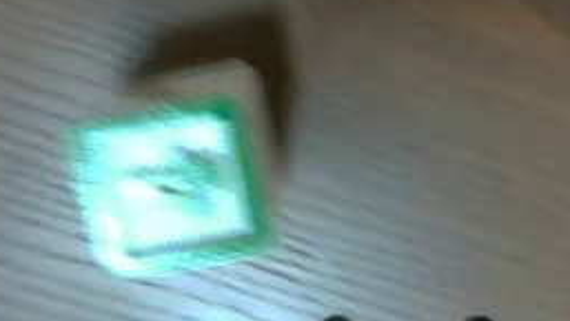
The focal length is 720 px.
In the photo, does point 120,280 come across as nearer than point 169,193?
No

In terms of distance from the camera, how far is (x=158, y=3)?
0.153 meters

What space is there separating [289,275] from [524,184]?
58 millimetres

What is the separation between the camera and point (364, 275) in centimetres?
16.9

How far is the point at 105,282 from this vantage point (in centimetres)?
17.3

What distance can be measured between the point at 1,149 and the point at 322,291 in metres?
0.076

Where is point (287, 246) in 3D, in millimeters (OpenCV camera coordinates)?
(1, 19, 168)

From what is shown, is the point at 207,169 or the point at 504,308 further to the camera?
the point at 504,308

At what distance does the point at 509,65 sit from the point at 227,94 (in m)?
0.064

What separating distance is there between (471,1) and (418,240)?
5.6 cm

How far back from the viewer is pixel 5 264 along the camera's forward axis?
0.172 m

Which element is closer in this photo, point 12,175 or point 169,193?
point 169,193

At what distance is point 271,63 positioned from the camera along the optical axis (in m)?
0.155

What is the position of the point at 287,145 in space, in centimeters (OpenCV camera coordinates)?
(0.1, -0.4, 16.1)

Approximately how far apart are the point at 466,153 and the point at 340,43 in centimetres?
3.8

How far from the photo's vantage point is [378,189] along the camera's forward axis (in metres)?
0.163

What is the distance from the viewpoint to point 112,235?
0.136 meters

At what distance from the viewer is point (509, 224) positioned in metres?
0.164

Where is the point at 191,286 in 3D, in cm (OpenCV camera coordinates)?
(-2.0, 2.8, 17.2)

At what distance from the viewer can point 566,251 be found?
0.165 m
